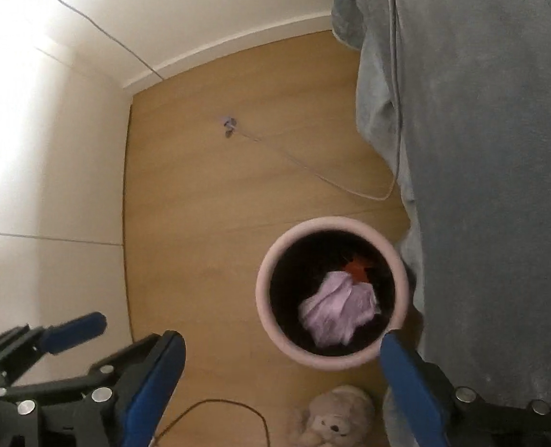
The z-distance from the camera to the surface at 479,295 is 0.105 meters.
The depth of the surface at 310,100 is 0.595 meters.
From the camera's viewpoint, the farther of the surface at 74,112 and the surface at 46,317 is the surface at 74,112.
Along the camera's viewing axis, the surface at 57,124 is 0.509 meters out.
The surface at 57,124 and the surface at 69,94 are 0.092 meters apart.
